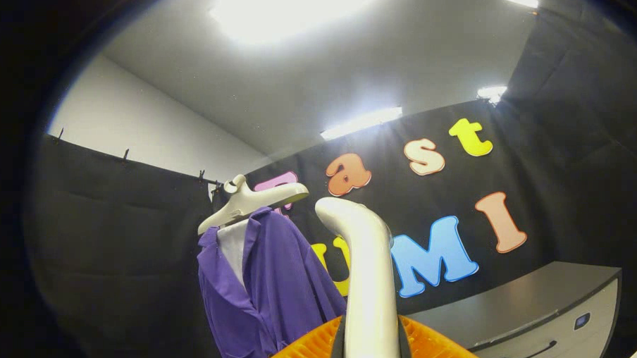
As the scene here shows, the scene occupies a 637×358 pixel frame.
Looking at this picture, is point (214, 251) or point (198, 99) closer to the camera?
point (214, 251)

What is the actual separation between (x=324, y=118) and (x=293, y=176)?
197.1cm

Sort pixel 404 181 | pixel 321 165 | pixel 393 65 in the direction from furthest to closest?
pixel 393 65
pixel 321 165
pixel 404 181

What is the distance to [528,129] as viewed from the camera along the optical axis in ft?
2.158

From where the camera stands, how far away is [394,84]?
8.170ft

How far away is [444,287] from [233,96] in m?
2.761

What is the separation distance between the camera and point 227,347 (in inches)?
15.52

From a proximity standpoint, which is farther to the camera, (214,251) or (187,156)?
(187,156)

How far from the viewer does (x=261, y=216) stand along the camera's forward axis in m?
0.517

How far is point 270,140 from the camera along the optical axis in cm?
324.5

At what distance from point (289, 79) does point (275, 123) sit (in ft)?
2.561

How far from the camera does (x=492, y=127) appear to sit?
90.1cm

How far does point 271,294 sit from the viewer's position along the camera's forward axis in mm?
406

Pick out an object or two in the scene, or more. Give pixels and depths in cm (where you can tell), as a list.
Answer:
- grey cabinet [545, 321]: 17.2 cm
- garment steamer [368, 292]
- cream hanger [249, 201]
- purple shirt [277, 285]: 42.2 cm
- black cloth wall [115, 250]

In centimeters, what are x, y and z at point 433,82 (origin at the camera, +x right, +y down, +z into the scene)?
(130.9, -145.3, 240.7)

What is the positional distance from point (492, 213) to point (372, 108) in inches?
97.37

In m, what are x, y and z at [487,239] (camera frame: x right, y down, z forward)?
(0.662, 0.257, 0.701)

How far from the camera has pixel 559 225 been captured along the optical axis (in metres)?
0.484
